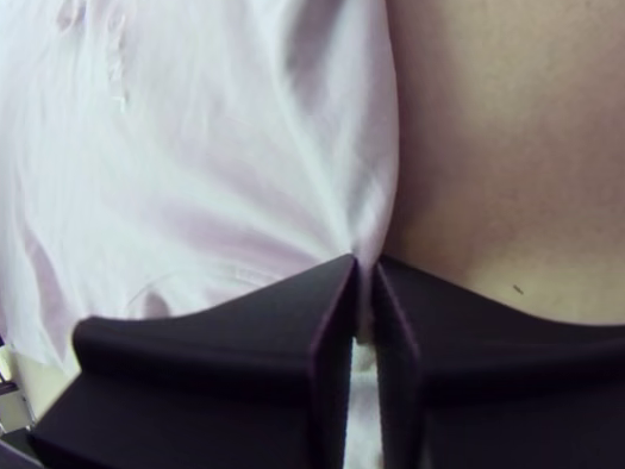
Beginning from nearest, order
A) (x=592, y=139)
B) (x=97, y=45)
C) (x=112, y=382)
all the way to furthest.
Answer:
(x=112, y=382), (x=592, y=139), (x=97, y=45)

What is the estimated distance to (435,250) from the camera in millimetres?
116

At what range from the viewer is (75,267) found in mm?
243

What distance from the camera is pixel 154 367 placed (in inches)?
1.70

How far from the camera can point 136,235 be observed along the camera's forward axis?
0.633ft

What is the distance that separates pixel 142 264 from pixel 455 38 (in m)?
0.172

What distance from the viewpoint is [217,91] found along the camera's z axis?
15.0cm

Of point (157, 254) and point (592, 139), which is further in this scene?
point (157, 254)

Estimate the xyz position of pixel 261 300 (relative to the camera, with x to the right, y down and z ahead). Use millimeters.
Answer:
(-9, 11, 70)

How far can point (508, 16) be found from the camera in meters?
0.091

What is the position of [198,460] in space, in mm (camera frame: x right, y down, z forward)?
(-12, 23, 35)

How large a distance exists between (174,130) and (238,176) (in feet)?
0.141

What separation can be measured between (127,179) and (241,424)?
179 millimetres

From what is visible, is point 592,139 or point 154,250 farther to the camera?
point 154,250

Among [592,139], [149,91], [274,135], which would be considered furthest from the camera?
[149,91]

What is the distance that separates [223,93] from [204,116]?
13 millimetres

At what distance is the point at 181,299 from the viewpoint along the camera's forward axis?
0.588 feet

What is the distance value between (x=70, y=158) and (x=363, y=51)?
0.690 feet

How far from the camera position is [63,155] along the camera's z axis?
234 mm

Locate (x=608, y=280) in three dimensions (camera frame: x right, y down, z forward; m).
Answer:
(0.079, 0.016, 0.090)

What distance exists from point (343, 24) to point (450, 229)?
0.068 metres

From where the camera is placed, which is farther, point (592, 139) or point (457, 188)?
point (457, 188)

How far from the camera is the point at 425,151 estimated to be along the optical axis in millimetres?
111
